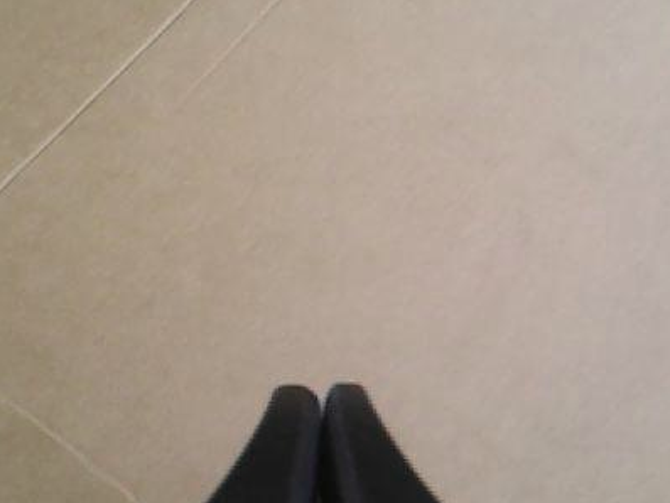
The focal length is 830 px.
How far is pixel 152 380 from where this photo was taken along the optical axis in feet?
0.927

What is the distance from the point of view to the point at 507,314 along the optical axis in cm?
30.2

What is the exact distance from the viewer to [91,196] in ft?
1.003

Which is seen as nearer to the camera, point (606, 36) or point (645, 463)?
point (645, 463)

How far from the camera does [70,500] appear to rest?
0.873 feet

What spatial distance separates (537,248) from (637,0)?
129mm

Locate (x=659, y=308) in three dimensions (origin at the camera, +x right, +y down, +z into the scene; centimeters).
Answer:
(11.7, 2.0, 30.8)

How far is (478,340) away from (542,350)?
0.023 meters

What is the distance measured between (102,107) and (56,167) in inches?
1.20

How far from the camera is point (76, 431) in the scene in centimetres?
27.4

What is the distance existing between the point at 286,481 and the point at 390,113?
253mm

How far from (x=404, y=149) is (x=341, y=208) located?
3.6 centimetres

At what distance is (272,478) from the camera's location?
0.301 ft

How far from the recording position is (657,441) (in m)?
0.289

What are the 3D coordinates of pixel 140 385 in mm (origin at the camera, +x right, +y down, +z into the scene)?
(-66, 45, 281)

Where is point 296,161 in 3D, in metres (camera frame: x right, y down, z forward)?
(-0.015, -0.035, 0.318)

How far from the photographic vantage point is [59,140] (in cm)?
31.3

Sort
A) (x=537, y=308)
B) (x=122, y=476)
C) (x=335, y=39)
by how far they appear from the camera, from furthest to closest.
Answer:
(x=335, y=39) → (x=537, y=308) → (x=122, y=476)

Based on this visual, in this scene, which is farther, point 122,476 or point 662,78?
point 662,78

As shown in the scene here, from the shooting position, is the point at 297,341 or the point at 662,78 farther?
the point at 662,78

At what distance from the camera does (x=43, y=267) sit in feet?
0.965

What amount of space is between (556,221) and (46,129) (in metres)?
0.197

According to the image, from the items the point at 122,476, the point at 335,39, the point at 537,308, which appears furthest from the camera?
the point at 335,39
